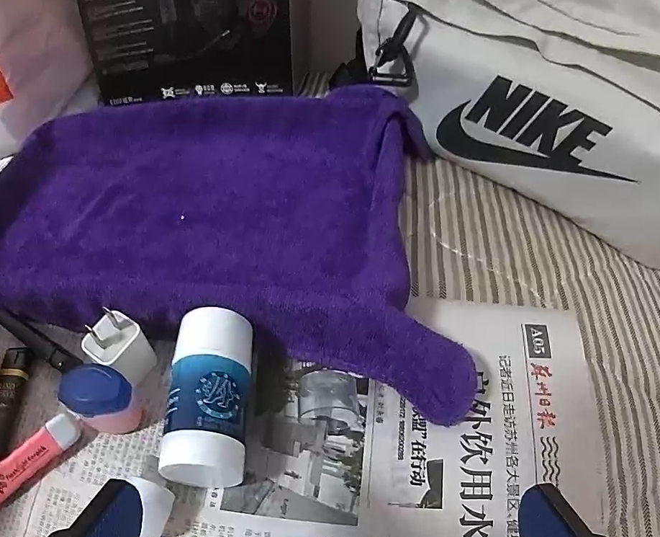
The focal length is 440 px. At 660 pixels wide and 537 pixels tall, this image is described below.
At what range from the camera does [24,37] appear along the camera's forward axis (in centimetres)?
30.4

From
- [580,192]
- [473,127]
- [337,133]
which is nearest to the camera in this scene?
[580,192]

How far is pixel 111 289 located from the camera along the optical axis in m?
0.203

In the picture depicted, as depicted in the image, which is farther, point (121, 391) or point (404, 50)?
point (404, 50)

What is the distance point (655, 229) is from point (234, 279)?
27.9 cm

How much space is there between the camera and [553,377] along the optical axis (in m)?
0.199

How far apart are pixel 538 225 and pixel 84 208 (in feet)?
1.107

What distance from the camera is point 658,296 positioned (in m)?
0.251

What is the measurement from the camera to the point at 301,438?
0.615ft

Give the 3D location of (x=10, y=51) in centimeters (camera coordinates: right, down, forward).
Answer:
(-28.9, -22.1, 29.7)

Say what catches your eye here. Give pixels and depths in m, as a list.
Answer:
- pink highlighter (24, 462): 0.162 m
- white charger plug (121, 343): 0.193 m
- grey Nike bag (581, 120): 0.238 m
- blue-and-white bottle (207, 401): 0.165 m
- blue-lidded pink jar (99, 401): 0.167 m
- purple towel (193, 213): 0.291 m

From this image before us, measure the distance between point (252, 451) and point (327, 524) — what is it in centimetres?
4.7

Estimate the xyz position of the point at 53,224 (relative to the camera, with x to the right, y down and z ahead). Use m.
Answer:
(-0.212, -0.044, 0.296)

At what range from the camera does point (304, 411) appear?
0.646 feet

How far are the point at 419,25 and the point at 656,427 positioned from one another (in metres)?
0.293

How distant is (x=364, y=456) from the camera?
0.594ft

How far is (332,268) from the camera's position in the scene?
0.252 metres

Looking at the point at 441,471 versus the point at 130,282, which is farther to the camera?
the point at 130,282
